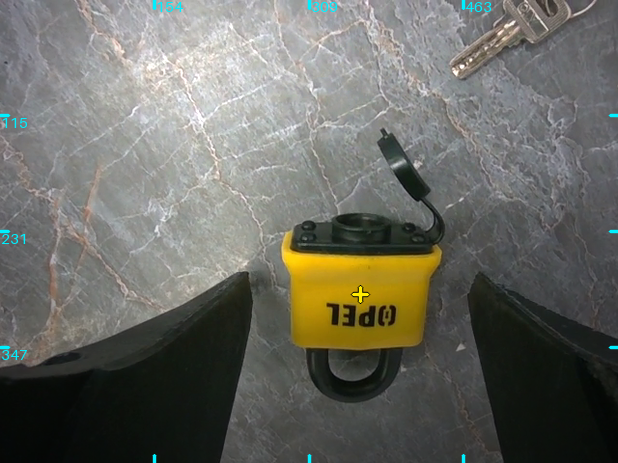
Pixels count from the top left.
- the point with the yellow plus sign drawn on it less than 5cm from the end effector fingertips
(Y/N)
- Y
